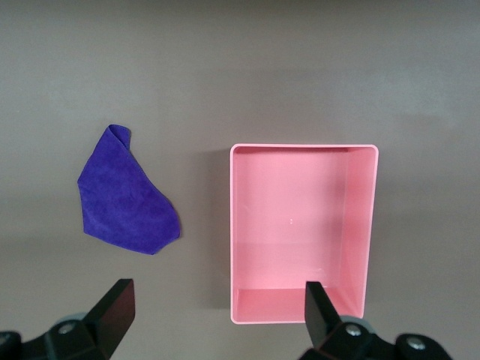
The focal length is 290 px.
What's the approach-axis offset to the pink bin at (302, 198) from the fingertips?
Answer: 0.413 metres more.
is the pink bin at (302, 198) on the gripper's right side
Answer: Yes.
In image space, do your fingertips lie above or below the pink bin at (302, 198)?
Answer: In the camera image, the fingertips are below the pink bin at (302, 198).
